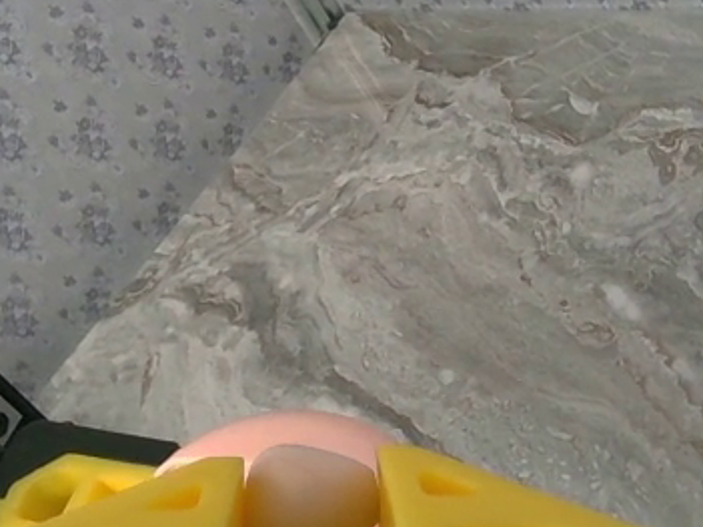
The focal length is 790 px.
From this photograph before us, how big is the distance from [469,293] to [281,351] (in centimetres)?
14.8

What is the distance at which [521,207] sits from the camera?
0.558 metres

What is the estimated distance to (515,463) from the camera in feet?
1.473

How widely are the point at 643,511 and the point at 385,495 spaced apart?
36.3 centimetres

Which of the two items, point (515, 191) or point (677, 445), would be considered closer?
point (677, 445)

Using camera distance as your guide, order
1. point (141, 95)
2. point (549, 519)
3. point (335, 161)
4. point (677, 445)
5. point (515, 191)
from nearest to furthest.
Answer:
point (549, 519), point (677, 445), point (515, 191), point (335, 161), point (141, 95)

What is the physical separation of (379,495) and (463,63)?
0.645m

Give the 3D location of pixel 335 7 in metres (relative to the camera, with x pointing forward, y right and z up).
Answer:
(0.878, -0.018, 0.295)

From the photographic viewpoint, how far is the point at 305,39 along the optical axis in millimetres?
901

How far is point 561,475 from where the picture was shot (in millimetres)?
433

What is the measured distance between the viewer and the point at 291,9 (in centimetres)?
87.5

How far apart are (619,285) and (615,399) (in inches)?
2.98

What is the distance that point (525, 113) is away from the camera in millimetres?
613

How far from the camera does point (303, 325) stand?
592 mm

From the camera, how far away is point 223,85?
2.751 feet

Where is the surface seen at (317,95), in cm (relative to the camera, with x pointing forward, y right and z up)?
(77.7, -3.5, 17.0)

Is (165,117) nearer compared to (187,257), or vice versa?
(187,257)

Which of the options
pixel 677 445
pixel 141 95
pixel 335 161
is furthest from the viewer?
pixel 141 95

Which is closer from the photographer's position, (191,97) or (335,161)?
(335,161)

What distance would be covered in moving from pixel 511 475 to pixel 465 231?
18.6 centimetres

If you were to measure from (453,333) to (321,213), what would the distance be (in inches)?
7.39

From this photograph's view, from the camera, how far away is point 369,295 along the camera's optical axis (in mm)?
578

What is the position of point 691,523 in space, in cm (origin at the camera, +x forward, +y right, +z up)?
(38.9, 16.0, -12.2)
